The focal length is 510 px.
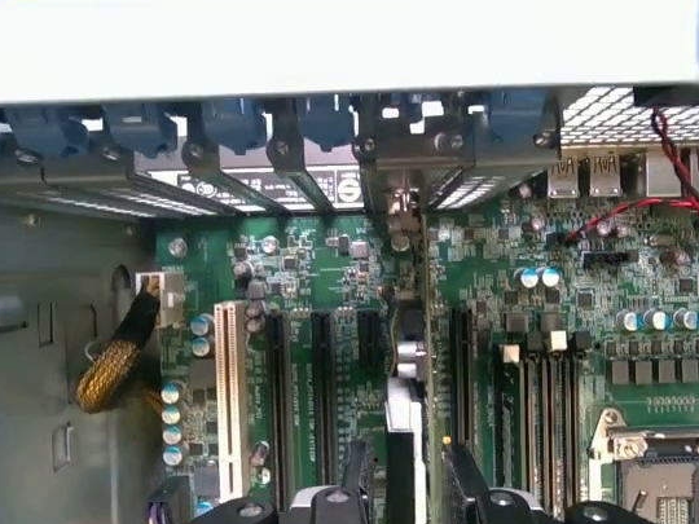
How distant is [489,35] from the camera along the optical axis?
3.02 inches

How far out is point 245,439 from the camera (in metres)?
0.226

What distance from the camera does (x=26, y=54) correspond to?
0.079 m

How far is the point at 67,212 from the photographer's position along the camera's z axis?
180 millimetres

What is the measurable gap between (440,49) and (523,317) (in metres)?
0.170

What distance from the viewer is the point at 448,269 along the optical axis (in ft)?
0.748

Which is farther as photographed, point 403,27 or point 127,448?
point 127,448

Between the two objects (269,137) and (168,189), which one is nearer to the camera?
(269,137)

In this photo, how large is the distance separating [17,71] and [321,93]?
47 mm

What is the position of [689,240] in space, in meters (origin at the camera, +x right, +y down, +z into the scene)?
(0.154, -0.010, 0.223)

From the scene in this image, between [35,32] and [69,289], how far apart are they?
122 millimetres

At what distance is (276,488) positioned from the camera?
0.753 feet

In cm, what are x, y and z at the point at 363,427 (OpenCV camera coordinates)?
(0.6, 7.5, 22.9)

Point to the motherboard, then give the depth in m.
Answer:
[537, 324], 0.225 m

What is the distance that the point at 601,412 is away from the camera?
0.224 metres

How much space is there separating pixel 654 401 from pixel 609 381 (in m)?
0.023

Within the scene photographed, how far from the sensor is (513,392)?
22.3cm

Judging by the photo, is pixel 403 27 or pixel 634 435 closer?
pixel 403 27
